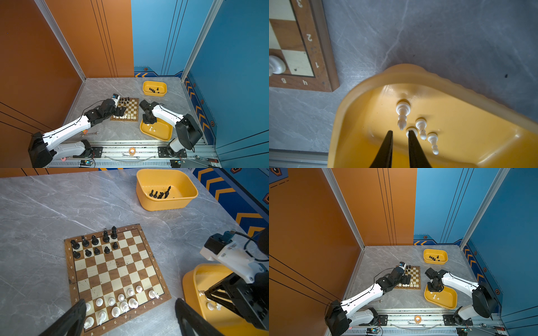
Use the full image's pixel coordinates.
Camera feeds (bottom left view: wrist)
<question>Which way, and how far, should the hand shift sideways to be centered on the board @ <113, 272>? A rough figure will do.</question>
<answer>left 5 centimetres</answer>
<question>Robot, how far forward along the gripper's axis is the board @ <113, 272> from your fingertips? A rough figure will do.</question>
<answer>about 14 centimetres</answer>
